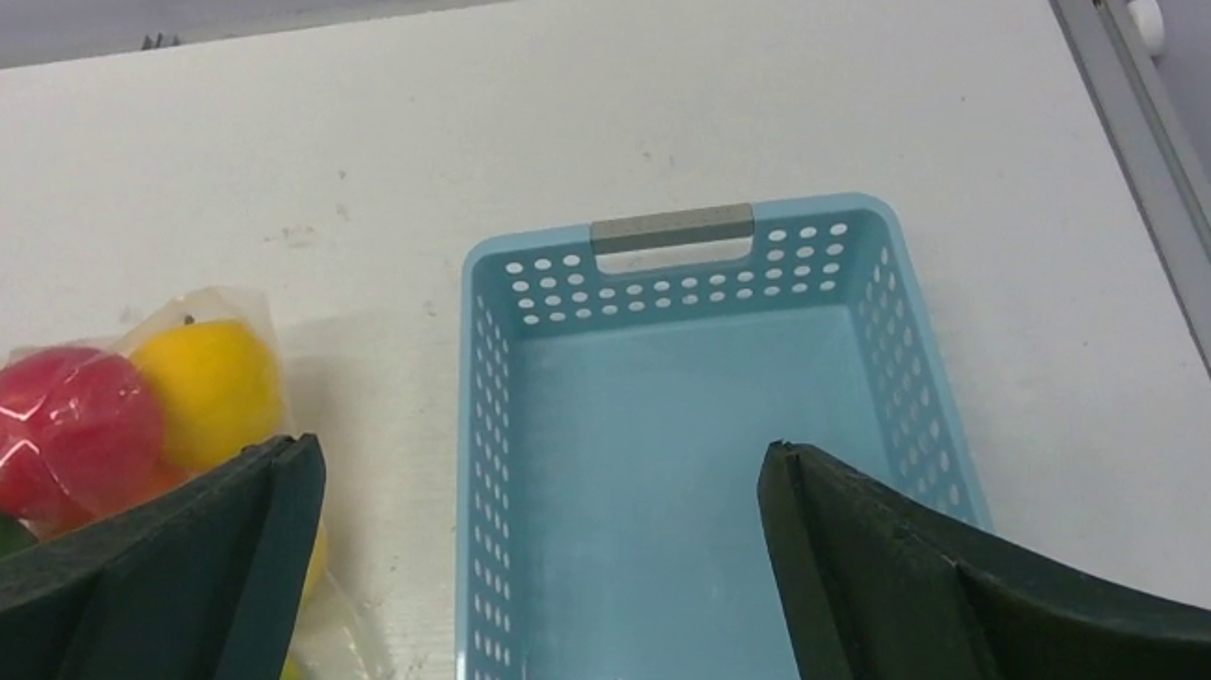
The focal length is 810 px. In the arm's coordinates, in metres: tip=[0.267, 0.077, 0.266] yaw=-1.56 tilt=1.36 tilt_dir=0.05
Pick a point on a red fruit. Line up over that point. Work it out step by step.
Red fruit: at (64, 425)
Spot straight below the gripper: (639, 653)
Gap right in the image ≈ -0.222 m
Gap up in the image ≈ 0.074 m
Image right, in the arm's axes = (cos(yaw), sin(yaw)) = (cos(-1.56), sin(-1.56)) = (0.011, -1.000)
Image up, in the arm's axes = (-sin(yaw), cos(yaw)) = (1.000, 0.011)
Move = gap right * image right + gap up * image up = -0.222 * (0.011, -1.000) + 0.074 * (1.000, 0.011) = (0.072, 0.223) m
Goal = tip + move = (0.267, 0.077) + (0.072, 0.223) = (0.339, 0.300) m
Length of the move = sqrt(0.072^2 + 0.223^2) = 0.234 m
Lined up before the move (within 0.02 m)? 0.234 >= 0.02, so no
